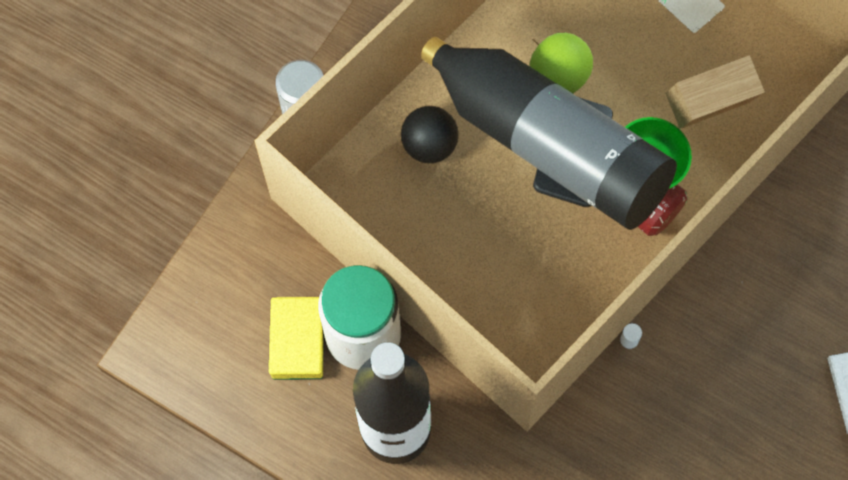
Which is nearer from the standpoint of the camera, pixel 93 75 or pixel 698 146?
pixel 698 146

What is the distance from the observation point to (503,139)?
1.674 meters

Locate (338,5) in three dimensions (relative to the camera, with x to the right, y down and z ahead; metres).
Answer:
(-0.147, -0.403, 2.660)

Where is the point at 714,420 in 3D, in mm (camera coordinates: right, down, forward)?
(319, 198, 1703)

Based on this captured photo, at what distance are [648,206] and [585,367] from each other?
198mm

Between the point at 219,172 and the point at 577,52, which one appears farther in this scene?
the point at 219,172

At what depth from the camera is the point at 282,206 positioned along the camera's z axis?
70.11 inches

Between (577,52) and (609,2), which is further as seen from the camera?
(609,2)

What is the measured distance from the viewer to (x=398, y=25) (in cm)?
170.4

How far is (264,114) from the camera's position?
2.594 meters

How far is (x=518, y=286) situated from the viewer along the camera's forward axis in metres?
1.753

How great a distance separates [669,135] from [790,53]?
0.751 feet

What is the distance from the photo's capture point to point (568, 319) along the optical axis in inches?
68.50

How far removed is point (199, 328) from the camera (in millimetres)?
1743

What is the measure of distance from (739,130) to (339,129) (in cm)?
46.8

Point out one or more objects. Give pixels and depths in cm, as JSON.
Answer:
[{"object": "bottle", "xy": [555, 131], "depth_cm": 162.9}]

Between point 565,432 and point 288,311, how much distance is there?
1.093ft

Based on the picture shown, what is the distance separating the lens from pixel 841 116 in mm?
1823
